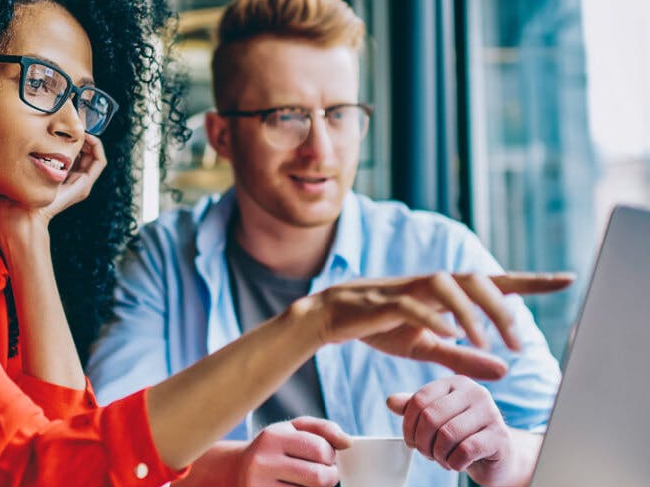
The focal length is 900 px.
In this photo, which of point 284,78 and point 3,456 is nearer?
point 3,456

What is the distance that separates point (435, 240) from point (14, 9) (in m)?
0.90

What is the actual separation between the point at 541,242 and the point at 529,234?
0.07 m

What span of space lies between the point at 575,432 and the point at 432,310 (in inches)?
5.2

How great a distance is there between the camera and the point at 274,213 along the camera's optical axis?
68.4 inches

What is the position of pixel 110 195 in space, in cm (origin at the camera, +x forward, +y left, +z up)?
(161, 39, 9)

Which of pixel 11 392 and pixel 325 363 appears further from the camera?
pixel 325 363

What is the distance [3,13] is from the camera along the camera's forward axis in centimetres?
120

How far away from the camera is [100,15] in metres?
1.46

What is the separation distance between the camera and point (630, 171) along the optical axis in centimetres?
171

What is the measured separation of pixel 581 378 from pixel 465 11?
193cm

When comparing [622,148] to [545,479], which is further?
[622,148]

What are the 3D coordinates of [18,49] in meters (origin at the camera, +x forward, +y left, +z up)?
(1.19, 0.42, 0.26)

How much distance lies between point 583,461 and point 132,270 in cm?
119

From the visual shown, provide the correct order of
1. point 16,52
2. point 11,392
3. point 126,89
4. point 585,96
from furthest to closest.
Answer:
point 585,96 > point 126,89 > point 16,52 > point 11,392

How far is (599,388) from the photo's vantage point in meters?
0.66

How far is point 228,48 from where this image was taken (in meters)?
1.89

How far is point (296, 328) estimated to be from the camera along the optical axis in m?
0.73

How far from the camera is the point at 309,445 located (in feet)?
3.22

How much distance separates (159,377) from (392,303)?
36.2 inches

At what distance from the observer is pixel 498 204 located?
2.37 m

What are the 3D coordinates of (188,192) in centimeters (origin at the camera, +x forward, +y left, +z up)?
(326, 50, 19)

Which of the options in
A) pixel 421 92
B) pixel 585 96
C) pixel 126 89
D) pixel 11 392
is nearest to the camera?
pixel 11 392
